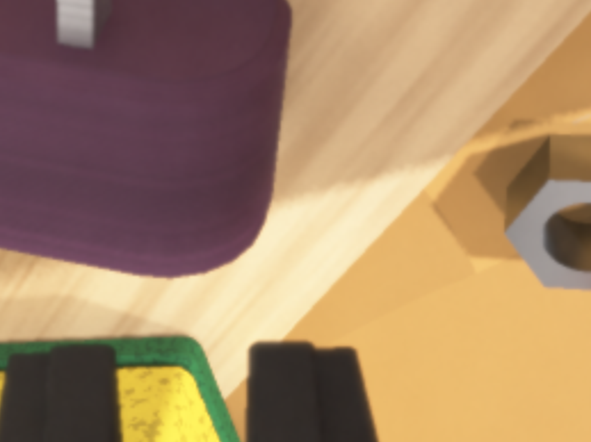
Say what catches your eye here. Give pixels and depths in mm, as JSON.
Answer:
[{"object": "plug", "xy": [110, 83], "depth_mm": 142}, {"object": "nut", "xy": [562, 238], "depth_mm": 185}]

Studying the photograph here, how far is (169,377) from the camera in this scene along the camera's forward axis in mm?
207

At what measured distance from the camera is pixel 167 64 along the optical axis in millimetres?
143

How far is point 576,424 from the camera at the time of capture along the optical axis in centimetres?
21.7

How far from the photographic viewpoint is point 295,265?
0.200 meters

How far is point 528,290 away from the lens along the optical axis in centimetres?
19.9

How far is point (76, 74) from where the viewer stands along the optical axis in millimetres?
142

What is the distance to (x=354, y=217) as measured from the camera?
0.628ft
